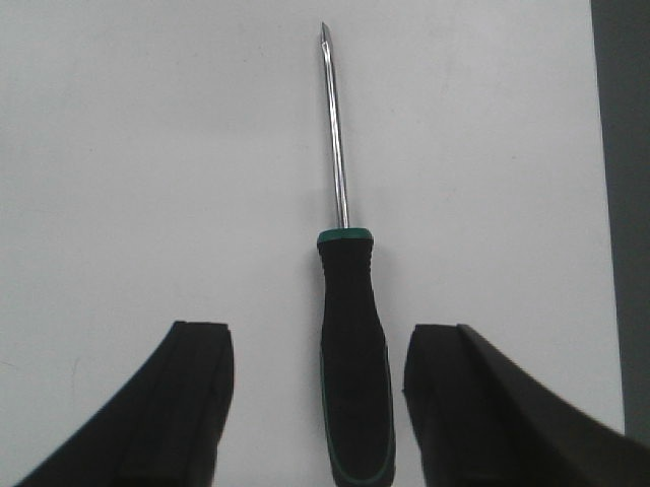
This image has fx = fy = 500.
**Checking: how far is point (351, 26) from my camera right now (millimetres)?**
252 mm

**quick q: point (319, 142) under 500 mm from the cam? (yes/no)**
Yes

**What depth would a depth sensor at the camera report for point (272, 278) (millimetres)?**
238 mm

